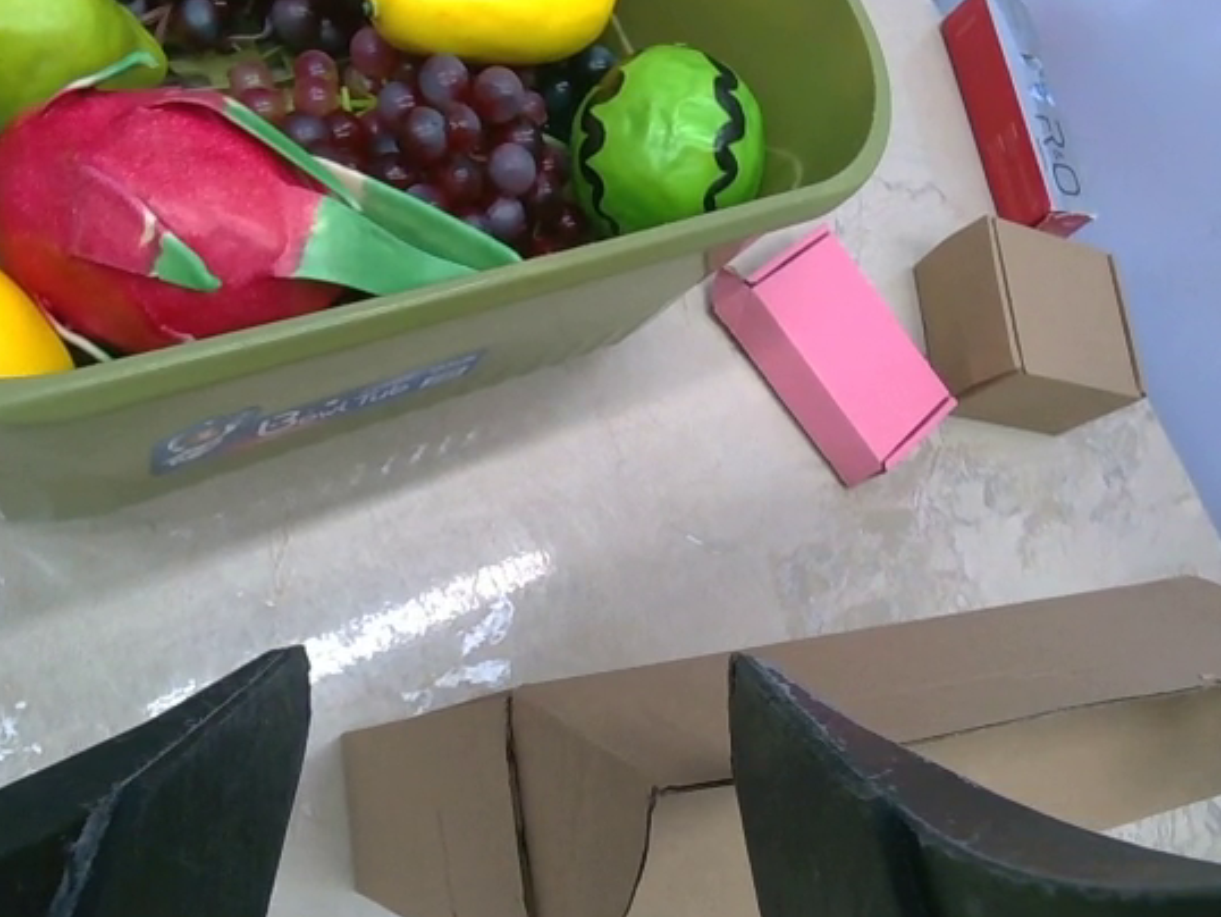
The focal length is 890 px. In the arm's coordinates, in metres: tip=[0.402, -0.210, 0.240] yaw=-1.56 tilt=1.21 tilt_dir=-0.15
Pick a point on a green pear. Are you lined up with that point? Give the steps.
Green pear: pixel (1, 39)
Spot straight below the gripper: (317, 760)
Gap right in the image ≈ -0.134 m
Gap up in the image ≈ 0.218 m
Image right, in the arm's axes = (cos(yaw), sin(yaw)) = (cos(-1.56), sin(-1.56)) = (0.011, -1.000)
Image up, in the arm's axes = (-sin(yaw), cos(yaw)) = (1.000, 0.011)
Move = gap right × image right + gap up × image up = -0.134 × (0.011, -1.000) + 0.218 × (1.000, 0.011) = (0.217, 0.136) m
Goal = tip + move = (0.402, -0.210) + (0.217, 0.136) = (0.619, -0.074) m
Length of the move = √(0.217² + 0.136²) = 0.256 m
Lined up (within 0.02 m)? 0.256 ≥ 0.02, so no
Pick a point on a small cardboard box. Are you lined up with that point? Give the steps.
Small cardboard box: pixel (824, 339)
Spot straight below the gripper: (317, 760)
Gap right in the image ≈ 0.246 m
Gap up in the image ≈ 0.227 m
Image right, in the arm's axes = (cos(yaw), sin(yaw)) = (cos(-1.56), sin(-1.56)) = (0.011, -1.000)
Image up, in the arm's axes = (-sin(yaw), cos(yaw)) = (1.000, 0.011)
Move = gap right × image right + gap up × image up = 0.246 × (0.011, -1.000) + 0.227 × (1.000, 0.011) = (0.230, -0.244) m
Goal = tip + move = (0.402, -0.210) + (0.230, -0.244) = (0.632, -0.454) m
Length of the move = √(0.230² + (-0.244)²) = 0.335 m
Lined up (within 0.02 m)? 0.335 ≥ 0.02, so no
